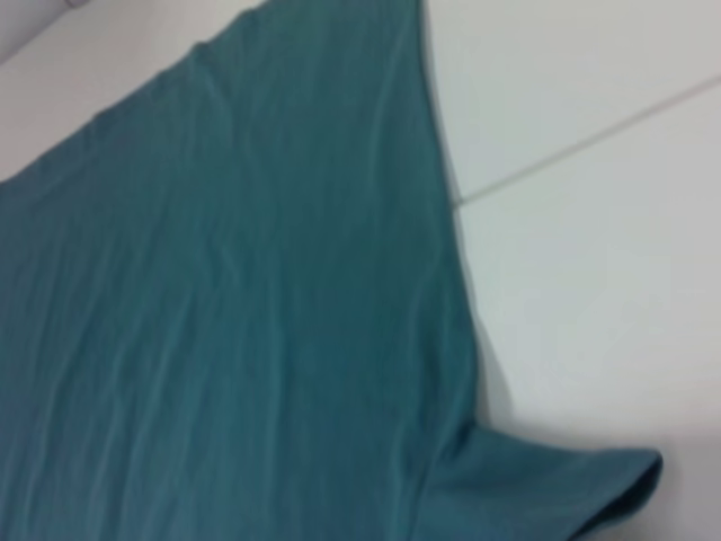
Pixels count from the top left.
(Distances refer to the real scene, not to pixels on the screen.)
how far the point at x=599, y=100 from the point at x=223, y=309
24.9 centimeters
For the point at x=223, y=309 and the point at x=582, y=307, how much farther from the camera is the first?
13.7 centimeters
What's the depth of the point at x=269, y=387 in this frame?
37.5 centimeters
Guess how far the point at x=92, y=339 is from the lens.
49.8 centimeters
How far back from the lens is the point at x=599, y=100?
34.1 centimeters
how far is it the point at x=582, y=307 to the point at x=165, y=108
44.6 centimeters
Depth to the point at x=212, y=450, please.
37.7 centimeters
